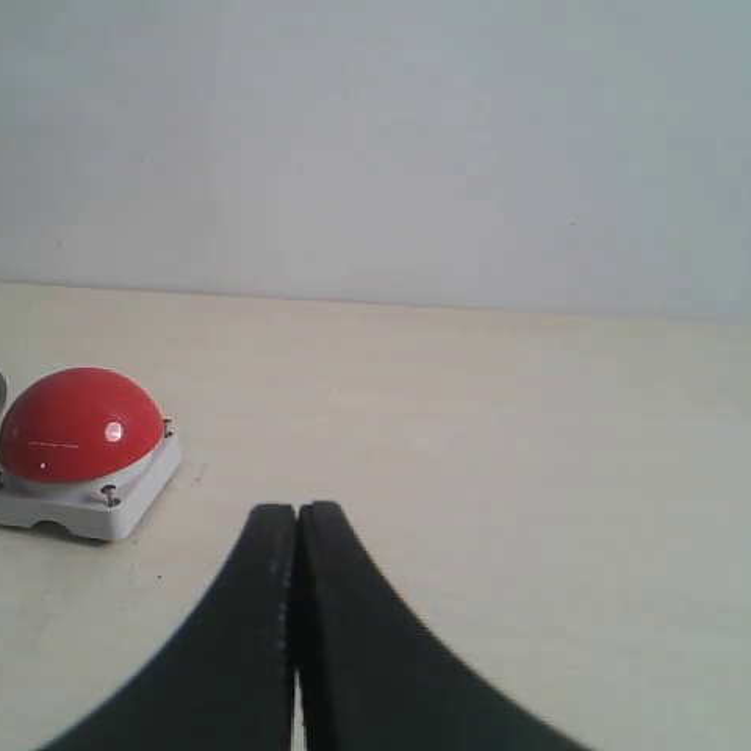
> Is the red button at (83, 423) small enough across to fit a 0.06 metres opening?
no
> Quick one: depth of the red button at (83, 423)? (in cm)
It's 40.8 centimetres away.
